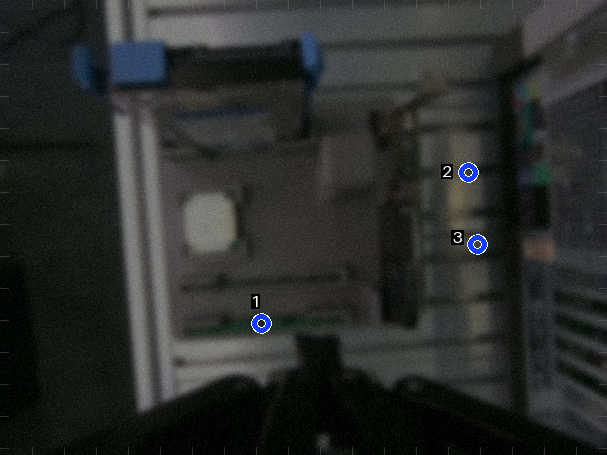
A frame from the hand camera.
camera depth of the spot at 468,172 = 0.346 m
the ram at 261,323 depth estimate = 0.322 m
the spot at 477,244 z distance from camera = 0.348 m
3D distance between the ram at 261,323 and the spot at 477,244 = 0.212 m
